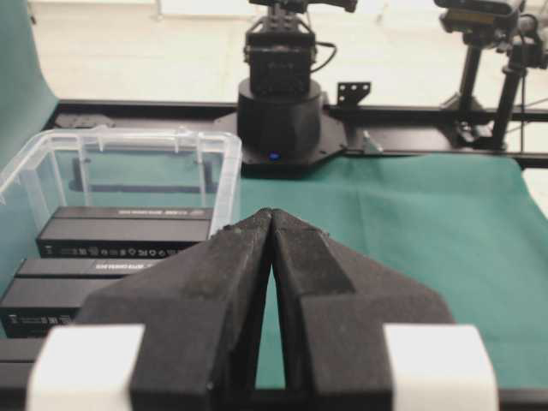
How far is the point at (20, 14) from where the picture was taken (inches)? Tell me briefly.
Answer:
Looking through the camera, the point at (20, 14) is about 28 in away.
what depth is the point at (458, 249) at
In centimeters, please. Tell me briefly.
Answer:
The z-distance from the camera to the point at (458, 249) is 12 cm.
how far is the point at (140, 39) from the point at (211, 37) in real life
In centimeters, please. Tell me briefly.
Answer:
The estimated distance from the point at (140, 39) to the point at (211, 37) is 45 cm.
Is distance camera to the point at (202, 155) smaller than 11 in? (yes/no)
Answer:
no
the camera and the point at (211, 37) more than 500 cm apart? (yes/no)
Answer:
no
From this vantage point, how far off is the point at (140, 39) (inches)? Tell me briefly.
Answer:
In this image, the depth of the point at (140, 39) is roughly 137 in.
